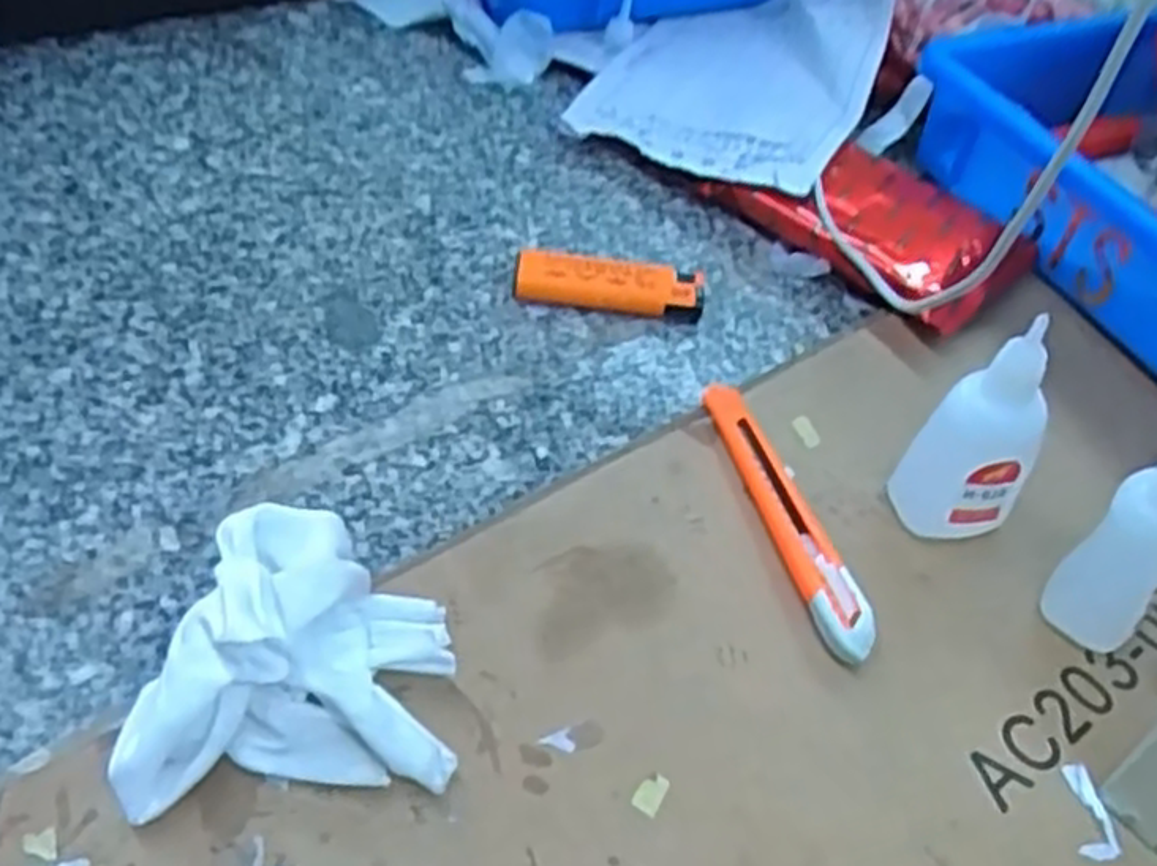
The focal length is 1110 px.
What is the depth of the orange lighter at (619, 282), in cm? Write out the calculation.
Opposite edges: (514, 273), (703, 297)
Physical size parallel to the image plane ≈ 8.2 cm
Apparent size = √((703 - 514)² + (297 - 273)²) = 191 px
Distance = focal length × physical size / apparent size = 1110 × 8.2 / 191 = 47.7 cm
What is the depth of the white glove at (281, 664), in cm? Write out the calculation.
Opposite edges: (109, 759), (456, 759)
Physical size parallel to the image plane ≈ 9.9 cm
Apparent size = 456 - 109 = 347 px
Distance = focal length × physical size / apparent size = 1110 × 9.9 / 347 = 31.7 cm
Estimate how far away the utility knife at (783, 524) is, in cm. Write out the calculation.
Opposite edges: (726, 385), (864, 661)
Physical size parallel to the image plane ≈ 11.0 cm
Apparent size = √((864 - 726)² + (661 - 385)²) = 309 px
Distance = focal length × physical size / apparent size = 1110 × 11.0 / 309 = 39.5 cm
